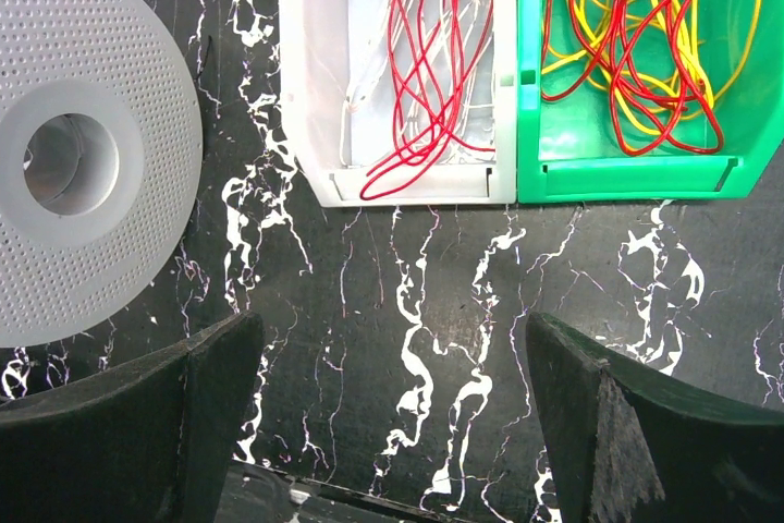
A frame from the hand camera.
<question>Say the grey spool seen at (76, 111) is blown rightward. Does it drift toward the middle or the edge of the image?</question>
<answer>the middle</answer>
<question>Of two statements, 'the grey spool seen at (76, 111) is left of the centre' and 'the grey spool seen at (76, 111) is right of the centre', which is false, the first or the second?</question>
<answer>the second</answer>
